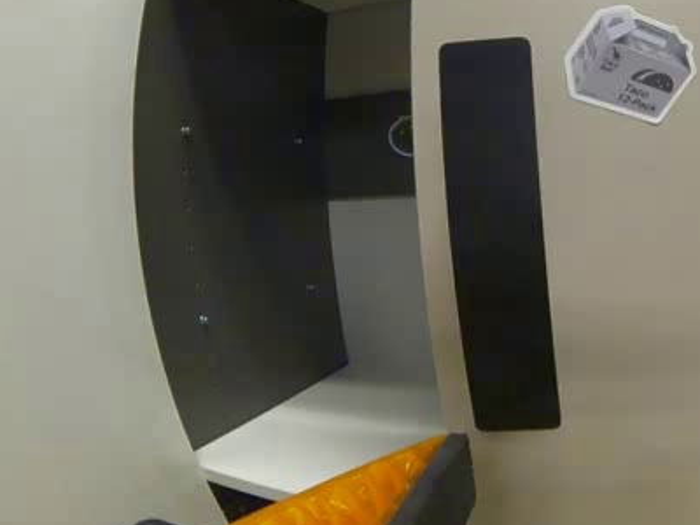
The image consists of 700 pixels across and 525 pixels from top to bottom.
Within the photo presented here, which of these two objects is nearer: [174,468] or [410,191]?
[174,468]

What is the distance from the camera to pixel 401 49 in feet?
1.663

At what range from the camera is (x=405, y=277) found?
543mm

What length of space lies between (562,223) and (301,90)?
1.330 feet

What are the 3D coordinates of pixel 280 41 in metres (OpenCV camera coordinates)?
(-0.081, -0.228, 0.497)

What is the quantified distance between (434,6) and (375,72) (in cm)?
33.8

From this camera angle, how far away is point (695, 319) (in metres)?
0.173

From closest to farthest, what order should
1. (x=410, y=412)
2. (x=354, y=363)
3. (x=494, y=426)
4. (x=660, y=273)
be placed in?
1. (x=660, y=273)
2. (x=494, y=426)
3. (x=410, y=412)
4. (x=354, y=363)

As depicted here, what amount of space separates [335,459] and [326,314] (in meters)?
0.209

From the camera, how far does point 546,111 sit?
0.606ft

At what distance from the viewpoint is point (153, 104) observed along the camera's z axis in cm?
37.4

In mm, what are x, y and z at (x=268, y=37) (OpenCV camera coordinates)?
(-91, -225, 482)

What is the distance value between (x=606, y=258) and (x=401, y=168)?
1.168 feet

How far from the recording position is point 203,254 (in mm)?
427

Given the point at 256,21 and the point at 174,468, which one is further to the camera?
the point at 256,21

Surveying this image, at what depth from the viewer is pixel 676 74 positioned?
159 millimetres

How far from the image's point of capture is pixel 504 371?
208 millimetres

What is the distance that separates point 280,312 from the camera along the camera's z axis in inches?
20.09

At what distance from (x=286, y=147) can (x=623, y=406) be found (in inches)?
16.02

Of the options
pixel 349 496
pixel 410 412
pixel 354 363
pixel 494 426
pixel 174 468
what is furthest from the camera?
pixel 354 363

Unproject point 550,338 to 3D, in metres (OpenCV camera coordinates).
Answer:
(0.073, 0.034, 0.199)

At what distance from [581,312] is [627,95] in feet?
0.305

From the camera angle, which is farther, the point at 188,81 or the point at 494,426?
the point at 188,81
